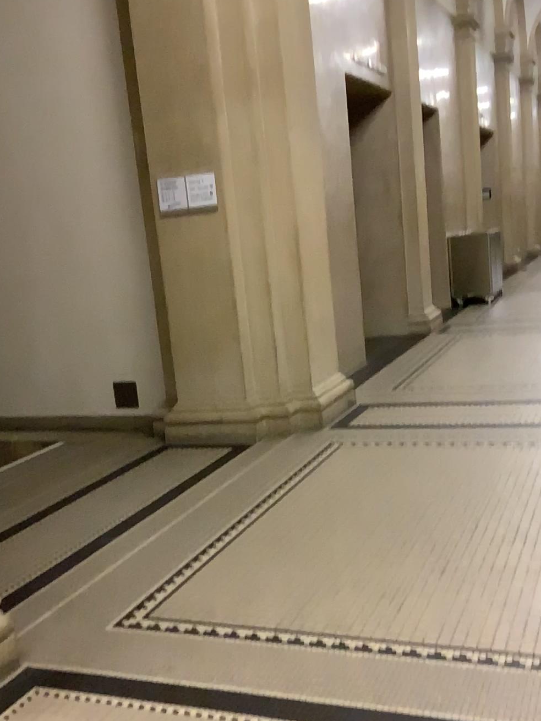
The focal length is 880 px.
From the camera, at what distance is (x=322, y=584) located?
3.45 meters

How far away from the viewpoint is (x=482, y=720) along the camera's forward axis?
2.45 m

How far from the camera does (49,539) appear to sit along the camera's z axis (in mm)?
4296

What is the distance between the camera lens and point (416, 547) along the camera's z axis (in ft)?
12.3

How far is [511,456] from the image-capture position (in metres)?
4.96

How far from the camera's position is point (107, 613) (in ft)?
11.1

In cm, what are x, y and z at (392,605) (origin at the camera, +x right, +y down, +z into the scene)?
(45, 90, 321)

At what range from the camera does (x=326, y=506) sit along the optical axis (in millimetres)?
4388

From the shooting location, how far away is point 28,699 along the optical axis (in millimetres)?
2799

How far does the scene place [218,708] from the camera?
2639mm

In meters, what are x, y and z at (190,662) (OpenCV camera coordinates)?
(-0.27, 1.02, 2.93)
